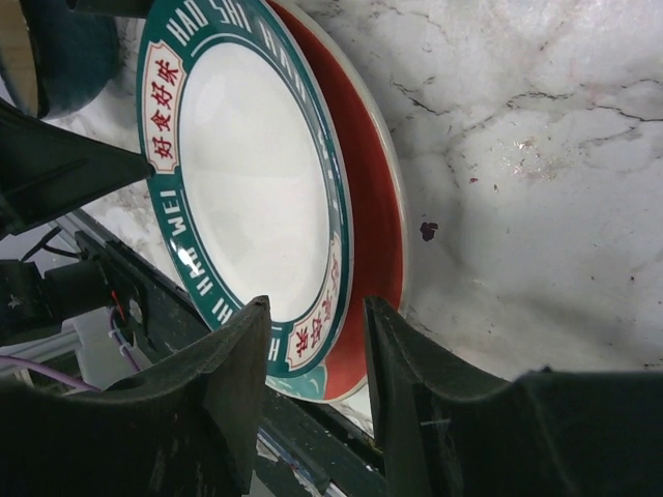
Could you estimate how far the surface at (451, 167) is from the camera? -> 16.0 cm
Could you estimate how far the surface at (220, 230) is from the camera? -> 25.8 cm
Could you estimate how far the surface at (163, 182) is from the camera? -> 27.2 cm
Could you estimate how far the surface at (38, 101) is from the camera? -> 28.7 cm
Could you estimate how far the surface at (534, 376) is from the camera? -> 3.4 cm
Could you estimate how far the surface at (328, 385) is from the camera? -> 19.1 cm
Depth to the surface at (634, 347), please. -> 13.4 cm
